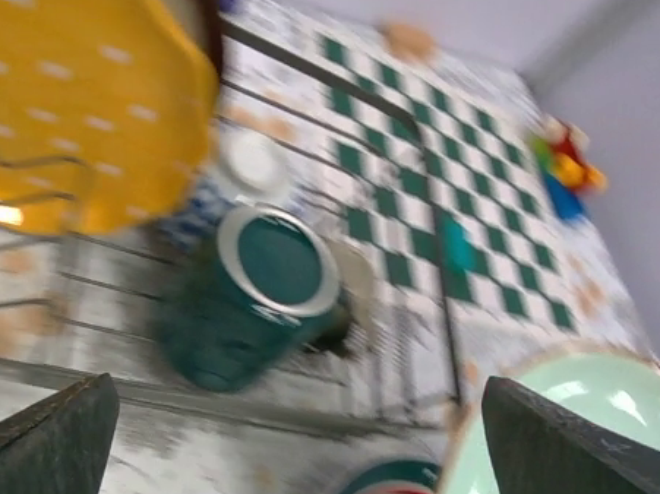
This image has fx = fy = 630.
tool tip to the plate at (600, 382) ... 22.2 centimeters
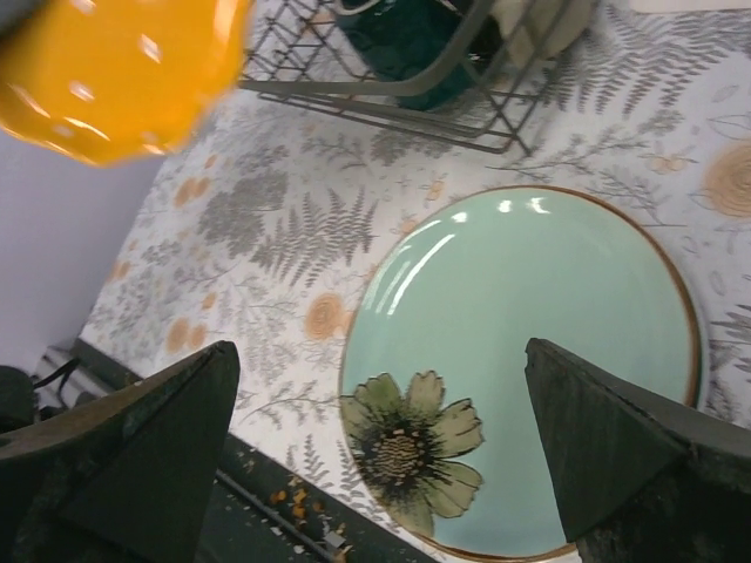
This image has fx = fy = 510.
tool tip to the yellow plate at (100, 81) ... 24.0 centimeters
